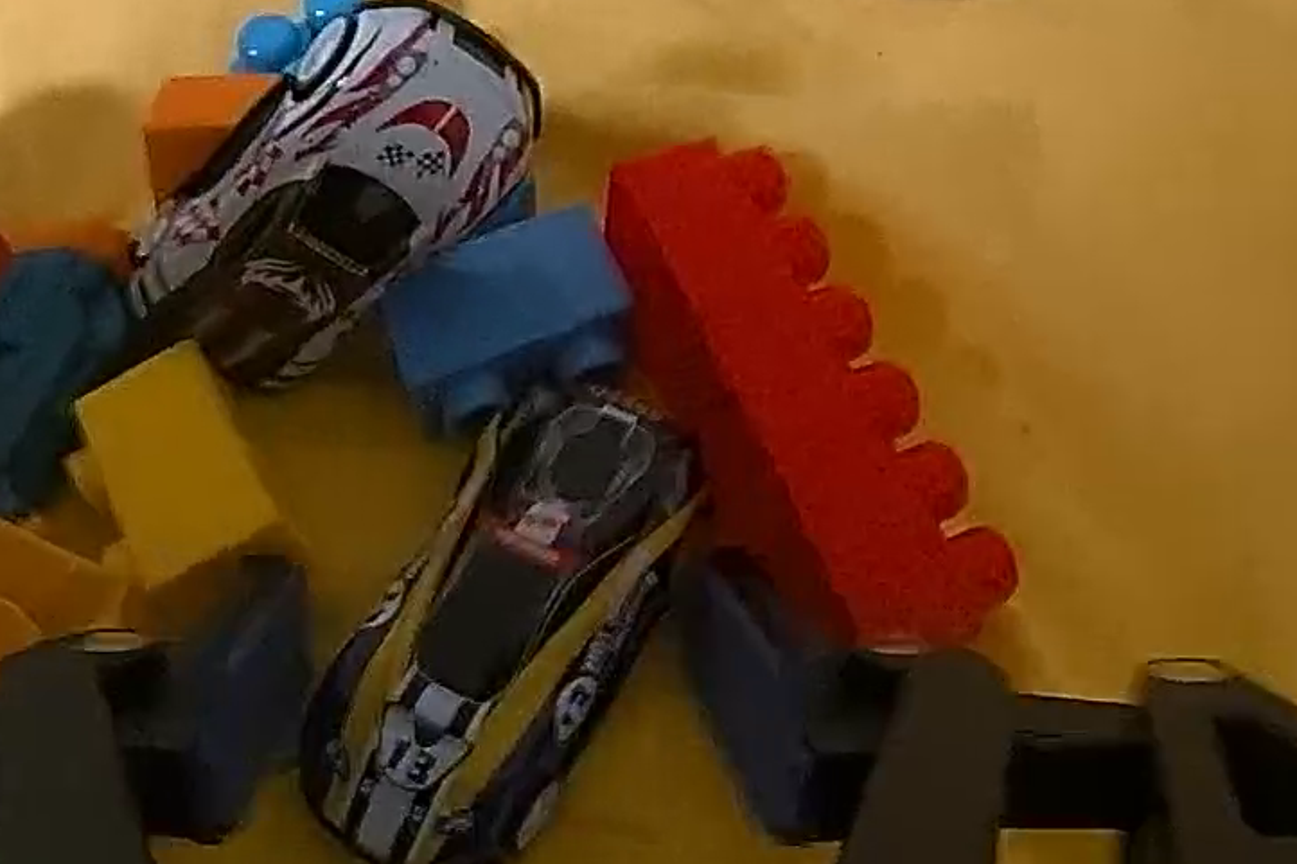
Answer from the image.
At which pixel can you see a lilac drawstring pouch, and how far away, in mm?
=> I don't see a lilac drawstring pouch.
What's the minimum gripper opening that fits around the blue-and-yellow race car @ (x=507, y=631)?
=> That'd be about 27 millimetres.
